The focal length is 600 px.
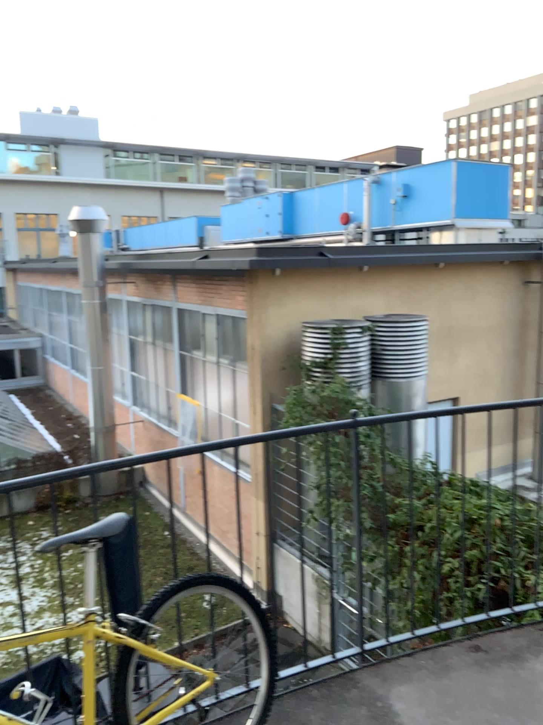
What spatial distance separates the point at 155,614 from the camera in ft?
6.70

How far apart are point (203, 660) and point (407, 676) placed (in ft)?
2.79

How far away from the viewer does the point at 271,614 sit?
2.29 metres

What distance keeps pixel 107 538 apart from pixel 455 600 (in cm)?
159

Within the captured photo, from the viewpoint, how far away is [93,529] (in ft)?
6.25

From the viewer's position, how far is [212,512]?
7.17 feet

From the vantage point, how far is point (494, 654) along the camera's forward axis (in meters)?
2.51

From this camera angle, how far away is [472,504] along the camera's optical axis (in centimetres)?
263

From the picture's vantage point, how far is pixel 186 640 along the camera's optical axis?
2104 mm

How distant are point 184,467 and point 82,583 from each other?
19.2 inches

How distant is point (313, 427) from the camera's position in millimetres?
2283

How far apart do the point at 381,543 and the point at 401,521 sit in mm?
125

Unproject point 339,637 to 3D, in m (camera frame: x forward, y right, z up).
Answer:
(2.46, 0.28, -1.15)

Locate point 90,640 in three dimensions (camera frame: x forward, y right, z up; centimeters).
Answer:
(178, -53, -84)

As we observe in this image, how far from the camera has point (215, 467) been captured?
2.14 m

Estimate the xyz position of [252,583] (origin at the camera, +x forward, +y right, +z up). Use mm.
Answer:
(2252, -69, -851)
